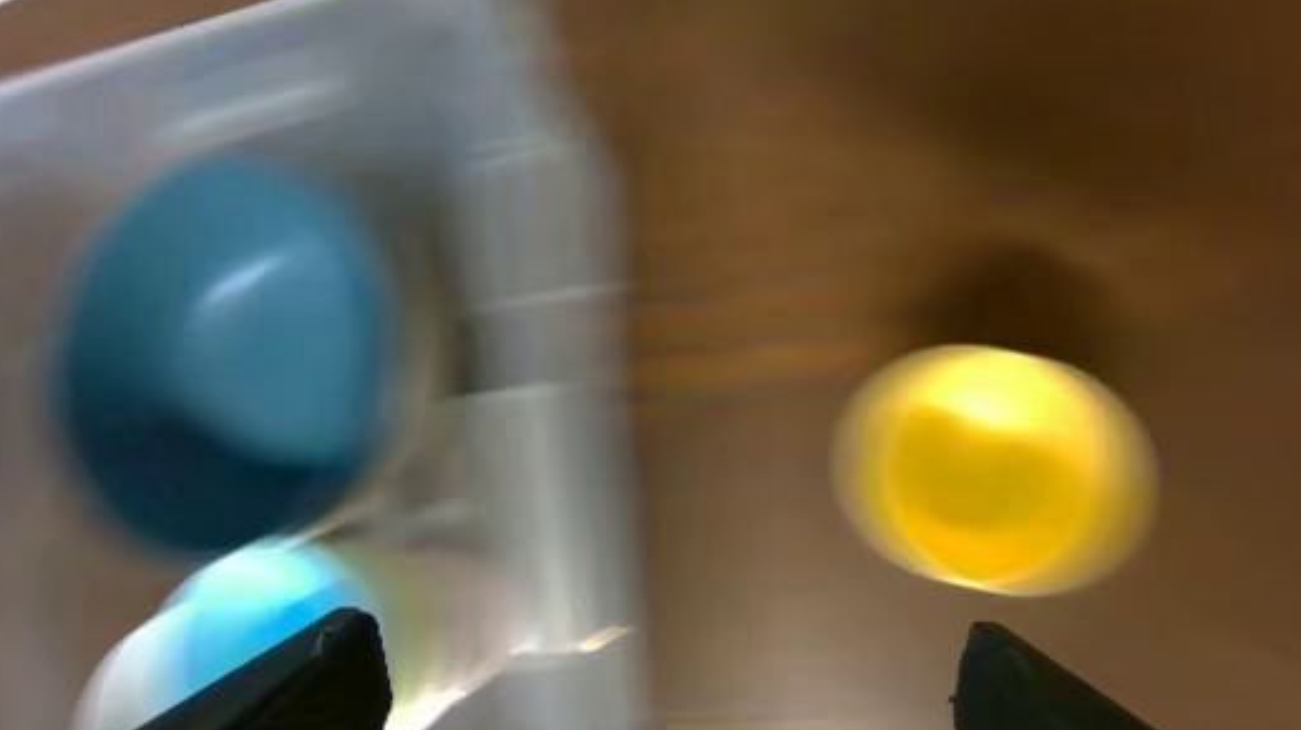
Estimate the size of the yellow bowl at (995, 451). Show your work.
Physical span ≈ 12.2 cm
Edge pixels: (835, 438), (1151, 501)
Span in pixels = √((1151 - 835)² + (501 - 438)²) = 322 px
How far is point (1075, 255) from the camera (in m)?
0.327
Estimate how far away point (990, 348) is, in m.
0.332
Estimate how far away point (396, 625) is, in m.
0.277
